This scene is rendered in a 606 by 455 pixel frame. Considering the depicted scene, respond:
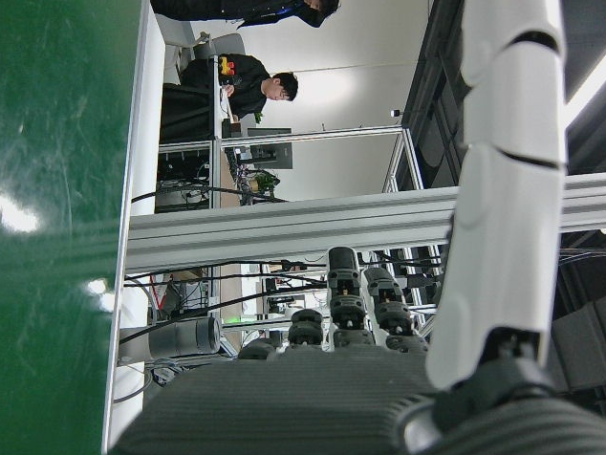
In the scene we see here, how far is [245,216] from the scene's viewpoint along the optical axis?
0.507 meters

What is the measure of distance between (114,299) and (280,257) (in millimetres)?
213

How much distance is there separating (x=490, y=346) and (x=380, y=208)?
41.7 centimetres

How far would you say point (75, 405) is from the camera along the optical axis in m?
0.262

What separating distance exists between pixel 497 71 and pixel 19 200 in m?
0.232

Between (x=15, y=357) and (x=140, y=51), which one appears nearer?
(x=15, y=357)

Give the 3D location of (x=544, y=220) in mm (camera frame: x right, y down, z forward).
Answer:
(51, -2, 94)

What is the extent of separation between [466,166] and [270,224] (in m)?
0.404

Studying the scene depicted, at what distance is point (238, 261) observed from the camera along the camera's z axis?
50.1 centimetres

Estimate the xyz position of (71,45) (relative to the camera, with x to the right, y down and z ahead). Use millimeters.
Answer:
(-158, -124, 302)

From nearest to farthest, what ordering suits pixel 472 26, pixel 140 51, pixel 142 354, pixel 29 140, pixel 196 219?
1. pixel 472 26
2. pixel 29 140
3. pixel 140 51
4. pixel 196 219
5. pixel 142 354

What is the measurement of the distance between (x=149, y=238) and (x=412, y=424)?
1.447ft

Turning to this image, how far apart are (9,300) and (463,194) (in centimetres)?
21.5

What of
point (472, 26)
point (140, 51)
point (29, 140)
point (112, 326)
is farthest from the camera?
point (140, 51)

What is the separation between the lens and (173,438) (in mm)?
102

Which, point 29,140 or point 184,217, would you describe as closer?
point 29,140

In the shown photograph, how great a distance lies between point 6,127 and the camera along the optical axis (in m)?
0.225

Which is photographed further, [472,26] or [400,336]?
[400,336]

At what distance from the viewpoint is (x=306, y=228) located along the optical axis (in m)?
0.500

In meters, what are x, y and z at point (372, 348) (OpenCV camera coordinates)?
(0.021, 0.037, 0.136)

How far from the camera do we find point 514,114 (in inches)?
3.86

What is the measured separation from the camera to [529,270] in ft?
0.306

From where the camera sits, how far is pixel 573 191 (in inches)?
20.17
